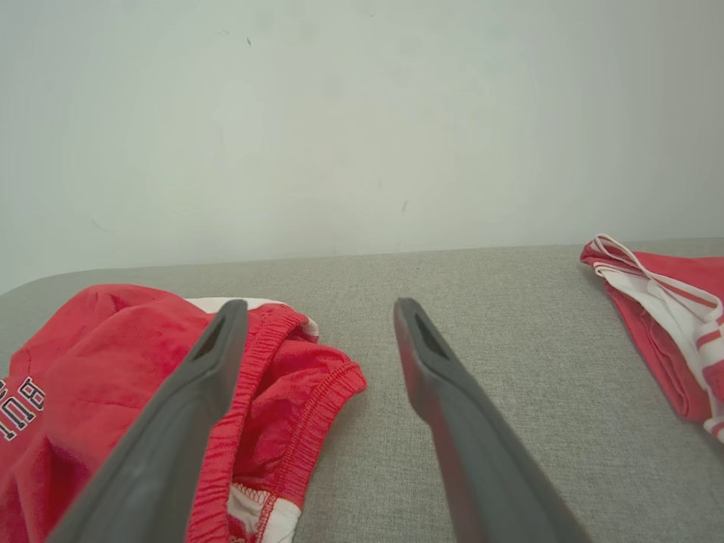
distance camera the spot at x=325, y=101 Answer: Estimated at 0.478 m.
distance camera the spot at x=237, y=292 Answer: Estimated at 0.349 m.
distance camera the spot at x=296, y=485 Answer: Estimated at 0.172 m.
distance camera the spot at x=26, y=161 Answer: Estimated at 0.587 m.
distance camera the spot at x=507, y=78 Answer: Estimated at 0.438 m.
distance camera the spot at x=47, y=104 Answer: Estimated at 0.534 m.
